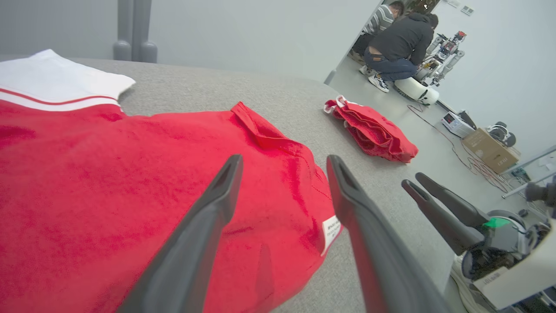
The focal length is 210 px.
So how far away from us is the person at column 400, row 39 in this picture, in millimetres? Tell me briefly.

Roughly 2065 mm.

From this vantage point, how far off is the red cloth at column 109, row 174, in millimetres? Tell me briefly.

129 mm, roughly.

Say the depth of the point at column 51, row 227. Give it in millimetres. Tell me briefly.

Approximately 106 mm.

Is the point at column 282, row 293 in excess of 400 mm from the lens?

No.

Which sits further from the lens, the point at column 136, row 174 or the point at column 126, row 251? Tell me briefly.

The point at column 136, row 174 is farther.

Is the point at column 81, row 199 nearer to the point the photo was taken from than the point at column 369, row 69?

Yes.

